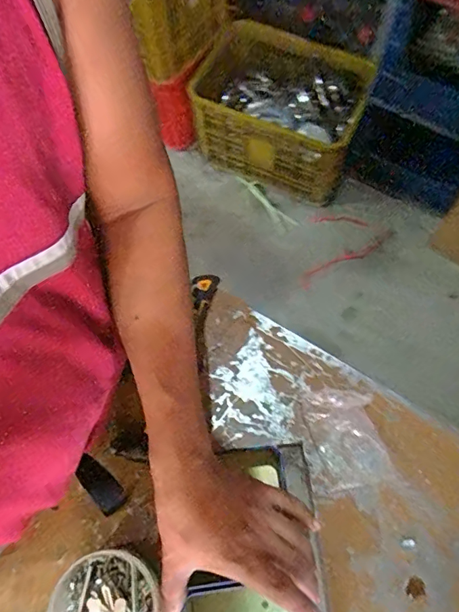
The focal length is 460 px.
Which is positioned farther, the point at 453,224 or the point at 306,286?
the point at 306,286

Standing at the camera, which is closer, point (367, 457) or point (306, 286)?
point (367, 457)

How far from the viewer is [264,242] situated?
1709 millimetres

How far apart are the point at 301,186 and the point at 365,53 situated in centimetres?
45.1

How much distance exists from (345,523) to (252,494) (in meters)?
0.249

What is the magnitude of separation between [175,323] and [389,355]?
1258 millimetres

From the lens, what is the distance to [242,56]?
1578mm

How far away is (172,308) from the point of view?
0.422 meters

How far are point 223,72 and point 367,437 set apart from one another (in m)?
1.350

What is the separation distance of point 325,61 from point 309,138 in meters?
0.319

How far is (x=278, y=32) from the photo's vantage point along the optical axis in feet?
5.041

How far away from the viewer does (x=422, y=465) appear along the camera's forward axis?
607mm

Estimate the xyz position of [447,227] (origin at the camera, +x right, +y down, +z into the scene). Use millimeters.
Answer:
(692, -249, 1452)

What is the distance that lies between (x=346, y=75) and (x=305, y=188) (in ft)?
1.245

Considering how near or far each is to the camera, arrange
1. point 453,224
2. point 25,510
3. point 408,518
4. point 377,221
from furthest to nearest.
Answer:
point 377,221 > point 453,224 > point 408,518 > point 25,510

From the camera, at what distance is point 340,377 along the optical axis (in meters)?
0.654

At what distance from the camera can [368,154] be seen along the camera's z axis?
155.3cm

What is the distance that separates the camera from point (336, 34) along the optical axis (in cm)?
148.2

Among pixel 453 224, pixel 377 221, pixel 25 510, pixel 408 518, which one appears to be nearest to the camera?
pixel 25 510

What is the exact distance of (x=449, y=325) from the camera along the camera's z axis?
1461 millimetres

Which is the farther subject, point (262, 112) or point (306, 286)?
point (306, 286)

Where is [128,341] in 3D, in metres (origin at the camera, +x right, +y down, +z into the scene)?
(-0.090, 0.032, 0.406)

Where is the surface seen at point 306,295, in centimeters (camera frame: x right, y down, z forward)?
(27.9, -3.8, 165.7)
